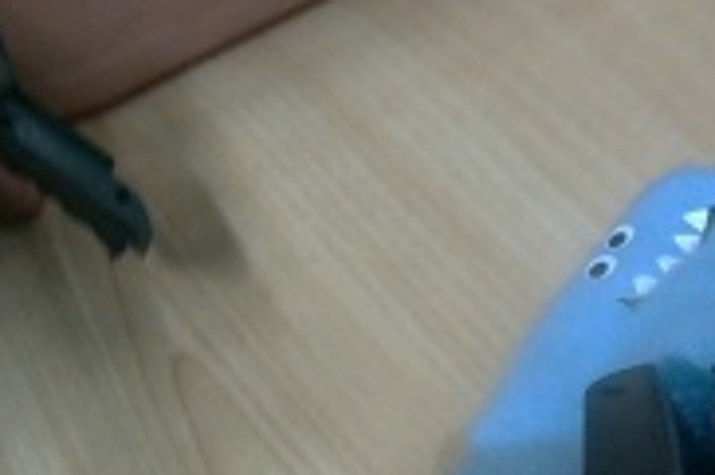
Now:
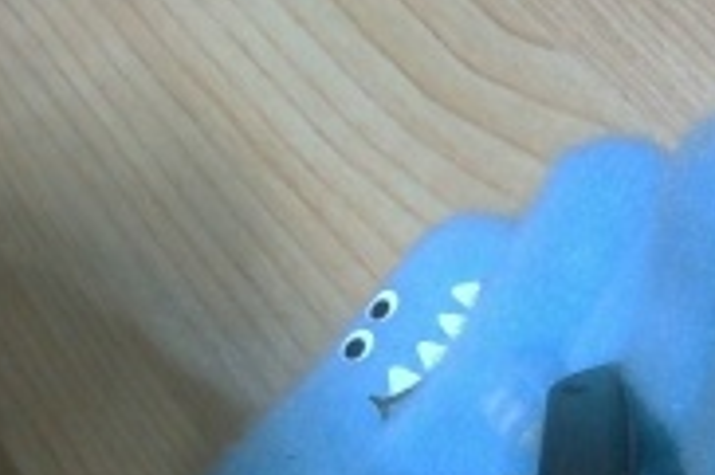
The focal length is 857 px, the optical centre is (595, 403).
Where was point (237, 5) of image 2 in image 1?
[450, 145]
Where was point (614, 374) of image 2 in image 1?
moved
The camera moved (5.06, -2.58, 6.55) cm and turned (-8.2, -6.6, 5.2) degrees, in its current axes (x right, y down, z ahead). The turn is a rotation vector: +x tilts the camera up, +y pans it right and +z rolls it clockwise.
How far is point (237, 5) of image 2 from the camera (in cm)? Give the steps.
Same point in image 1: (450, 145)
Lens distortion: small
Corrected for the turn = (450, 145) rotated by (8.2, 6.6, -5.2) degrees = (516, 20)
Shift in x = 516 − 237 = 279 px
Pixels from centre = 516 − 595 = -79 px
Depth = (focal length × move right − pixels from centre × move ahead) / shift = (857 × 5.06 − (-79) × 6.55) / 279 = (4336.42 − (-517.45)) / 279 = 4853.87 / 279 = 17.4 cm
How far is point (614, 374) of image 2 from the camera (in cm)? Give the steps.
Same point in image 1: it moved, so can't triangulate
Depth by eye ≈ 9.0 cm
